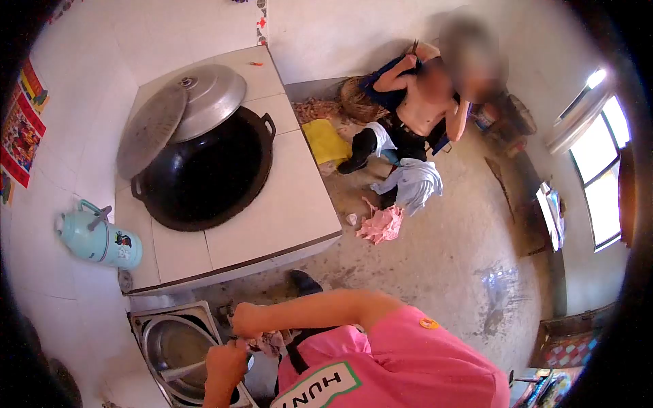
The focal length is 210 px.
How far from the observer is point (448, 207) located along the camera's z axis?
1.444 metres

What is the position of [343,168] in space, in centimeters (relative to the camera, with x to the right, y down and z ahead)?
(18.4, -17.6, 136.3)

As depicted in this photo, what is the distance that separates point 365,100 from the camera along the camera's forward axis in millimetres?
1524

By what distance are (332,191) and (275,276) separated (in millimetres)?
624

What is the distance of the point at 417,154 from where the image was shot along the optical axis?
4.063ft

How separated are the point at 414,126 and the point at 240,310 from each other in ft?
4.102

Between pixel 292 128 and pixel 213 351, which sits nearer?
pixel 213 351

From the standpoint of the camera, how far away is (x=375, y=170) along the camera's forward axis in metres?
1.456

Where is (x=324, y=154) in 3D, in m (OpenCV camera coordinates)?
(0.059, -0.275, 1.413)

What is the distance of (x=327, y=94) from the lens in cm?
163.0

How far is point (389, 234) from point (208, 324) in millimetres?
1187

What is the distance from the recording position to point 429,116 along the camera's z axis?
1.051 m

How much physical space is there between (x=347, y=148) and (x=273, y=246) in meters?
1.111

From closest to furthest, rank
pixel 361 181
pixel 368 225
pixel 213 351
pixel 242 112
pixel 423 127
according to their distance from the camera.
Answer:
pixel 213 351, pixel 242 112, pixel 423 127, pixel 368 225, pixel 361 181

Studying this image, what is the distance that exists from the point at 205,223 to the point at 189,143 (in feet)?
1.108

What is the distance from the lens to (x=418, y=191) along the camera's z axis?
110.3 cm

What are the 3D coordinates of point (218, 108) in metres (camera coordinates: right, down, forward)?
(-0.383, -0.341, 0.706)

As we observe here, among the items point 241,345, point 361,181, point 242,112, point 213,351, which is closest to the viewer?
point 213,351

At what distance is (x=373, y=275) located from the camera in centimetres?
119.2

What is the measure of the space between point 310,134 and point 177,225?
3.584 feet

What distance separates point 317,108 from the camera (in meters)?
1.682

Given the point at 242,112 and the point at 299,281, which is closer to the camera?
the point at 242,112

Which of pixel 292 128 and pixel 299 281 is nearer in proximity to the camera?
pixel 292 128
